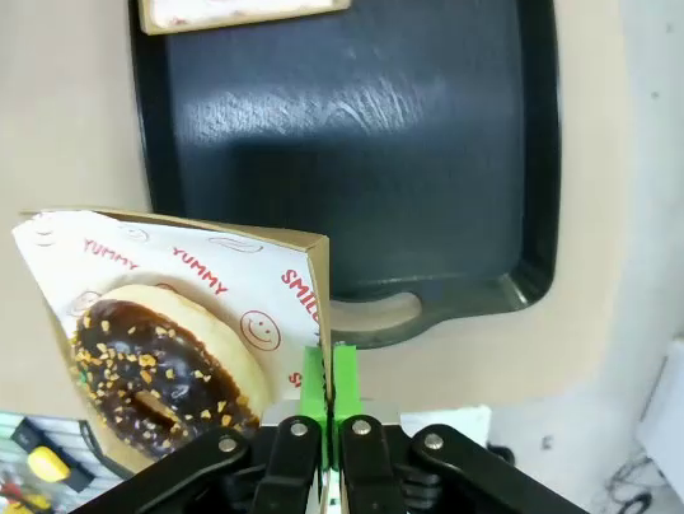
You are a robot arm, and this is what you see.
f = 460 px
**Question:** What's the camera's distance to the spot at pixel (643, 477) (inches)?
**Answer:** 67.3 in.

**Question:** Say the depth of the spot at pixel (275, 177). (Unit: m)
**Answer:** 0.316 m.

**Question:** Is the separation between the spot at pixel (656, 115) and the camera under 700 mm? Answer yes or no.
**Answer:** No.

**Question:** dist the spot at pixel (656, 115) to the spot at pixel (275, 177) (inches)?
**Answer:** 53.2 in.

